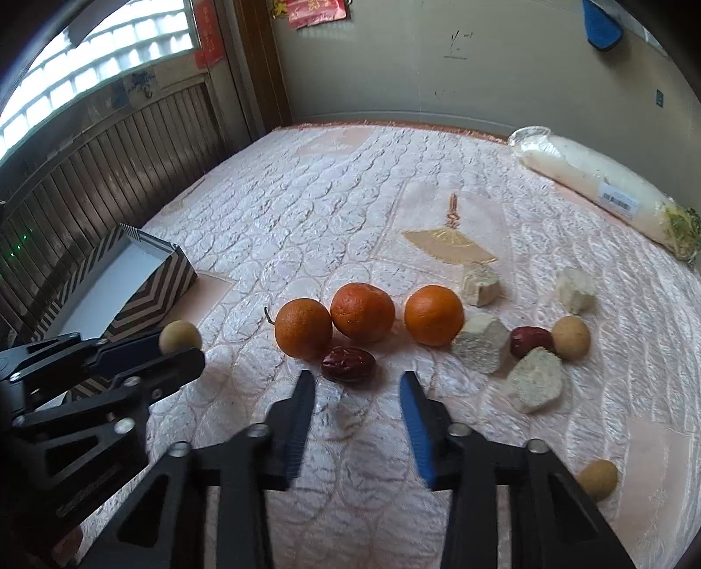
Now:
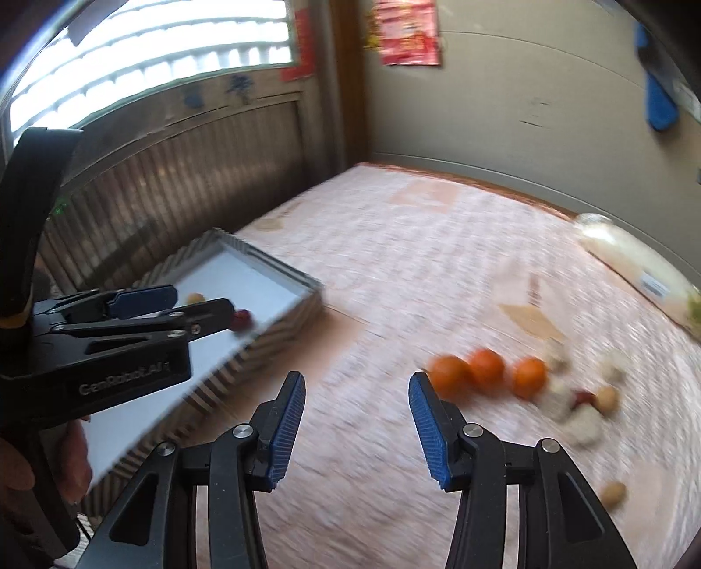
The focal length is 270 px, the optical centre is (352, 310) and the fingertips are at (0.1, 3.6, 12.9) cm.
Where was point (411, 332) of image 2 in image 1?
[278, 281]
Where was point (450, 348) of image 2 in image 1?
[320, 292]
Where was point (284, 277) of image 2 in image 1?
[162, 252]
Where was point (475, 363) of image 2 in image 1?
[337, 305]
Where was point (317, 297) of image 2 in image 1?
[184, 264]
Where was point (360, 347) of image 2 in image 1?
[220, 308]
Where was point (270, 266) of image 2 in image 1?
[153, 246]
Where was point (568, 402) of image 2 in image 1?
[508, 348]
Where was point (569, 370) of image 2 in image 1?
[506, 301]
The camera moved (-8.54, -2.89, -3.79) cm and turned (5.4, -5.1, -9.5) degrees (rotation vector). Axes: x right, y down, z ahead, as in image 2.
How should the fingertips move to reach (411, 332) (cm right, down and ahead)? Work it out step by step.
Match in image 1: (278, 281)
Lens distortion: small
Corrected for the turn = (278, 281) rotated by (-5.4, 5.1, 9.5) degrees = (307, 297)
Parallax in x = 307 − 411 = -104 px
Pixels from centre = 307 − 352 = -45 px
Depth = (focal length × move right − pixels from centre × move ahead) / parallax = (270 × (-8.54) − (-45) × (-3.79)) / (-104) = (-2305.8 − 170.55) / (-104) = -2476.35 / (-104) = 23.8 cm
Right of the camera = (x − centre x) × depth / focal length = (411 − 352) × 23.8 / 270 = 5.2 cm
Down from the camera = (y − centre y) × depth / focal length = (332 − 310) × 23.8 / 270 = 1.9 cm
From the fingertips = (right, down, depth) − fingertips = (5.2, 1.9, 23.8) − (0.1, 3.6, 12.9) = (5.1, -1.7, 10.9) cm
Would closing now pinch that exact spot? no
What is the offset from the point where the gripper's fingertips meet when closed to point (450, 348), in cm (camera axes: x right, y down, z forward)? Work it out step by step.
Match in image 1: (320, 292)
Lens distortion: small
Corrected for the turn = (320, 292) rotated by (-5.4, 5.1, 9.5) degrees = (345, 314)
Parallax in x = 345 − 450 = -105 px
Pixels from centre = 345 − 352 = -7 px
Depth = (focal length × move right − pixels from centre × move ahead) / parallax = (270 × (-8.54) − (-7) × (-3.79)) / (-105) = (-2305.8 − 26.53) / (-105) = -2332.33 / (-105) = 22.2 cm
Right of the camera ≈ 8.5 cm
Down from the camera ≈ 3.2 cm
From the fingertips = (right, down, depth) − fingertips = (8.5, 3.2, 22.2) − (0.1, 3.6, 12.9) = (8.4, -0.4, 9.3) cm
Would closing now pinch that exact spot? no
